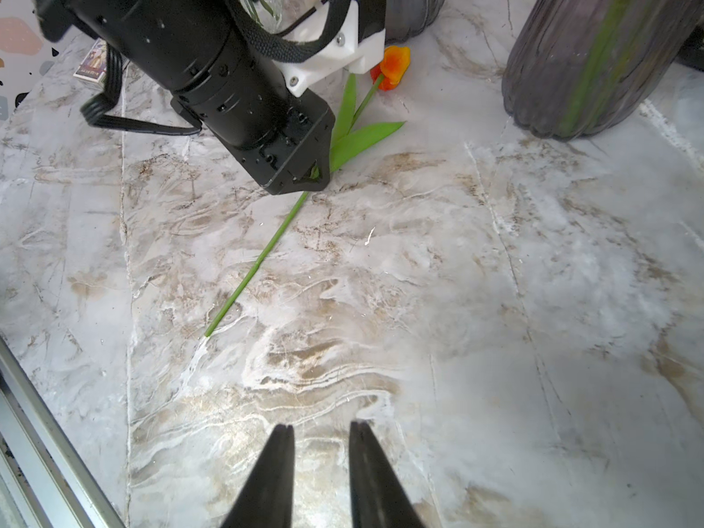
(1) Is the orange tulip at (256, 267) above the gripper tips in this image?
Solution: yes
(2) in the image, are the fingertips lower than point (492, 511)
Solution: no
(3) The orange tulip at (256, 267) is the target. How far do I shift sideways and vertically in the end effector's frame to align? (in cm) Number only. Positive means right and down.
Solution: -6.6, 4.3
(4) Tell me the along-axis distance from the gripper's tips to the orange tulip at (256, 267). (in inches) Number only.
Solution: 7.8
